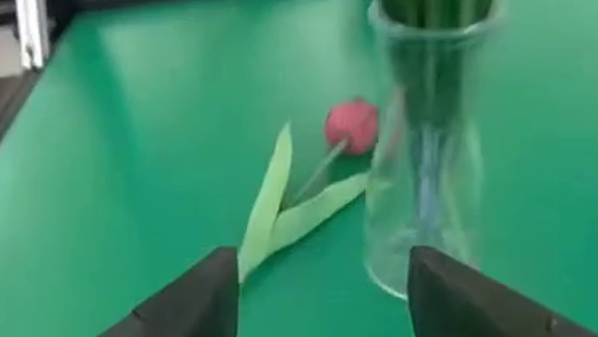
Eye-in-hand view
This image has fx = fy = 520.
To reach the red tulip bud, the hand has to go right.
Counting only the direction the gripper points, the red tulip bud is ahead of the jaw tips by 235 mm.
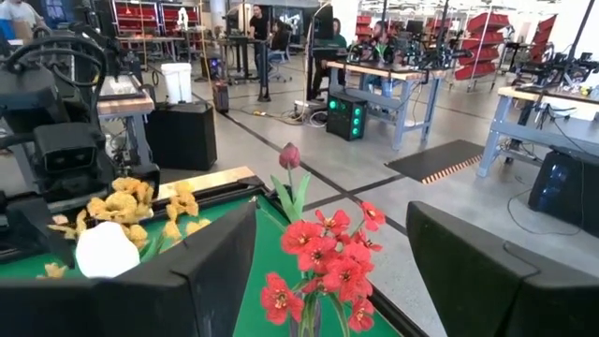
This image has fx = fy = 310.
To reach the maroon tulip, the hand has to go left.
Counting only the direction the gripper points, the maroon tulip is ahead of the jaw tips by 383 mm.
